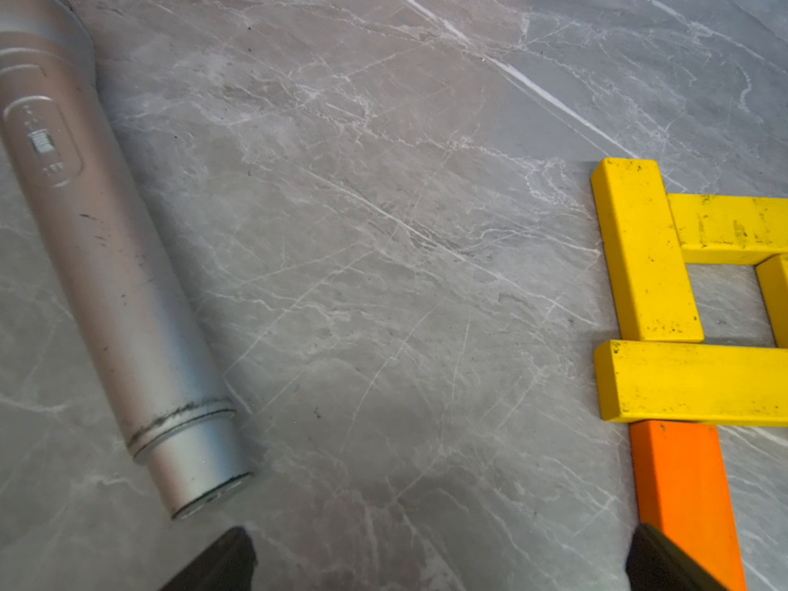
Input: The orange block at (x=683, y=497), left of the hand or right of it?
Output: Right
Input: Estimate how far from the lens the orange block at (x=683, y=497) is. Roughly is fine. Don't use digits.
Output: One hundred forty-three millimetres
